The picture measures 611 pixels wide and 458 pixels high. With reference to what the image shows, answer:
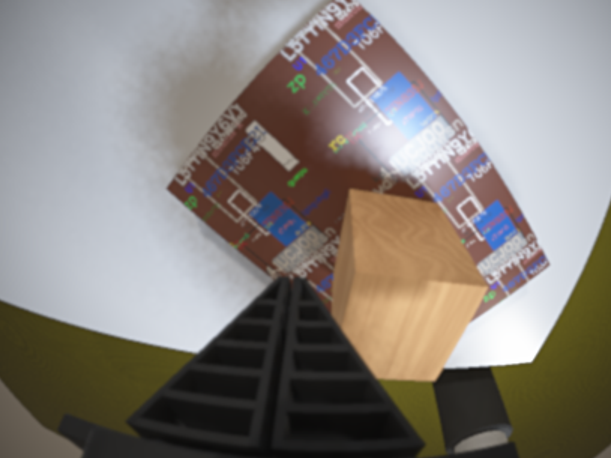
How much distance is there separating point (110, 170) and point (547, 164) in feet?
0.94

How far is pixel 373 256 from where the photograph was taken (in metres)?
0.11

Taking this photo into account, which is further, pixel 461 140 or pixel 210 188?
pixel 210 188

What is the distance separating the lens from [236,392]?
7.1cm

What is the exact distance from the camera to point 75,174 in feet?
0.64

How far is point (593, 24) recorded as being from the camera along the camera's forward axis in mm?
111

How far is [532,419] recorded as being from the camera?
1.81 metres

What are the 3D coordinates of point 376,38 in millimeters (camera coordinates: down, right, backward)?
(-83, 30, -122)

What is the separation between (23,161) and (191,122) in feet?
0.56

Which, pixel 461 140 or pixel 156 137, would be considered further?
pixel 156 137

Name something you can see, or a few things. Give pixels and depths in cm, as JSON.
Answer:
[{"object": "block", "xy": [403, 286], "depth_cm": 9.9}, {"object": "book", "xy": [344, 141], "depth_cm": 14.7}]

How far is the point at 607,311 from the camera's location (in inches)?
49.04

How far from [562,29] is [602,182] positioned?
0.11 meters

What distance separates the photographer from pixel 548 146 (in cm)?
15.5

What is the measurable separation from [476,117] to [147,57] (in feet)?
0.62

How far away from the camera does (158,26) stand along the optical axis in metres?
0.14

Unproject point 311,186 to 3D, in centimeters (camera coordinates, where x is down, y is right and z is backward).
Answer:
(-2.1, 0.3, -15.9)
